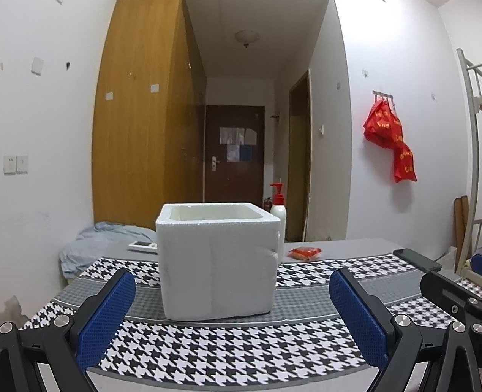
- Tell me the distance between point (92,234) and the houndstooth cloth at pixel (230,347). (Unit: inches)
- Approximately 57.5 in.
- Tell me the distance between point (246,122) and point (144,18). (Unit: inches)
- Approximately 108.1 in.
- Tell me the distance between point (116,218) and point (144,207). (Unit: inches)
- Approximately 9.6 in.
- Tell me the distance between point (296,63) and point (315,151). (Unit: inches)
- Approximately 51.0 in.
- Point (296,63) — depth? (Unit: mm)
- Roughly 2543 mm.
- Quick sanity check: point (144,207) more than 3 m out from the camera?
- Nope.
